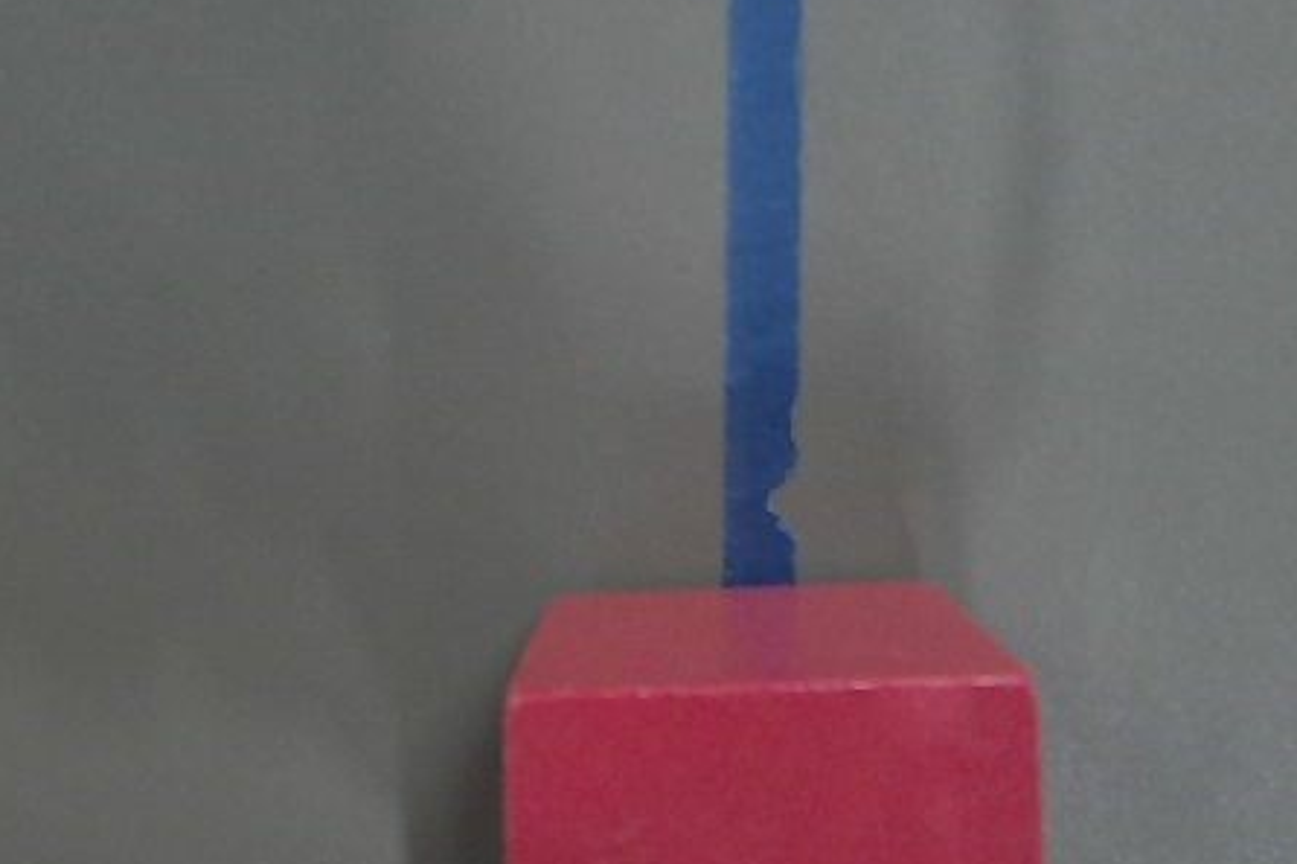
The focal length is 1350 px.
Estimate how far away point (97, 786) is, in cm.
18.3
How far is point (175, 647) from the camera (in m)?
0.183
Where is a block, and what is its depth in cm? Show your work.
Position in the image: (769, 757)
Edges: (507, 757), (1036, 757)
Apparent size = 1036 − 507 = 529 px
Real size ≈ 5.2 cm
Depth = focal length × real size ÷ apparent size = 1350 × 5.2 ÷ 529 = 13.3 cm
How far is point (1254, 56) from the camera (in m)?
0.179
